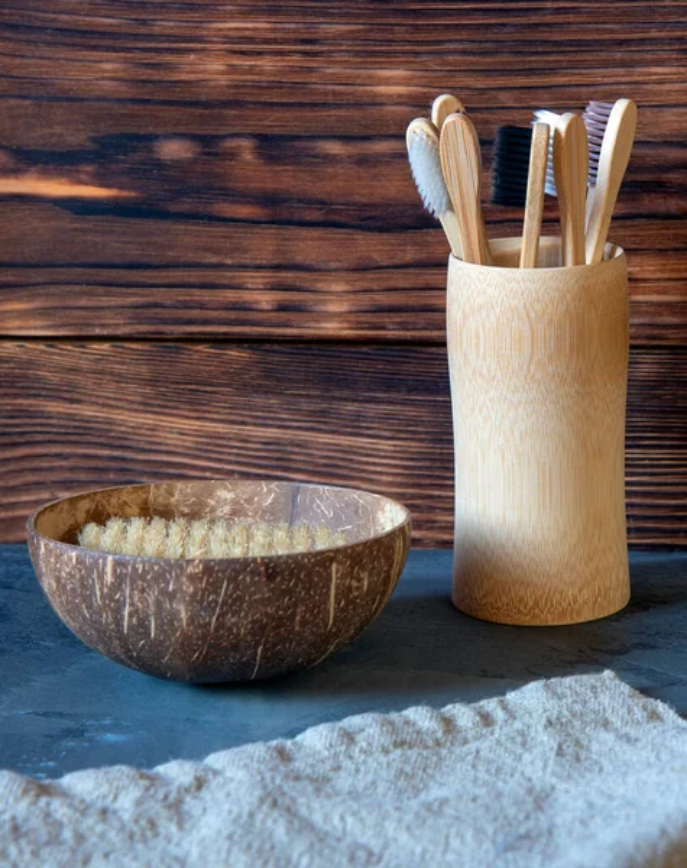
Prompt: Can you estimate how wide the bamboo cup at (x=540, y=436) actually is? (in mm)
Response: 61 millimeters.

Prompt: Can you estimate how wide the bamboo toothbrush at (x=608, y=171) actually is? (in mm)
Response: 12 millimeters.

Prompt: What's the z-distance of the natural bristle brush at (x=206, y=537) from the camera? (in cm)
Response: 68.5 centimeters.

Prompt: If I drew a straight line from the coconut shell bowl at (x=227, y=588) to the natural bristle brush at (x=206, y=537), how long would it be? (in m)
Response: 0.083 meters.

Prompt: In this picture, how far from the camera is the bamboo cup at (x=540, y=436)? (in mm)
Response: 681 millimeters.

